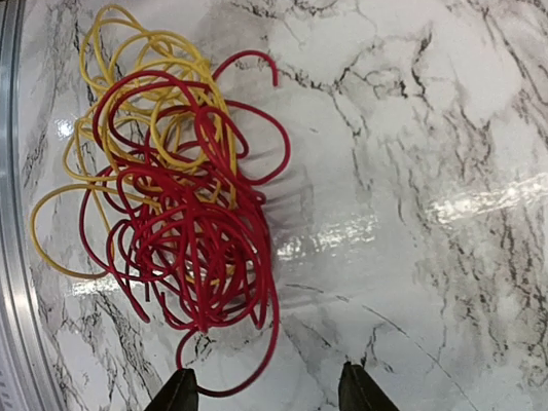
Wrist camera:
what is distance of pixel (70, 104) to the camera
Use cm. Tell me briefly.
Maybe 18.0 centimeters.
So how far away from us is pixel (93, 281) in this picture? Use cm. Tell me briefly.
I'd estimate 16.8 centimeters.
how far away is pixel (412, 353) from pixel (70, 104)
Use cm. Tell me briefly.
approx 21.6 centimeters
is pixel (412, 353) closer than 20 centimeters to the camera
yep
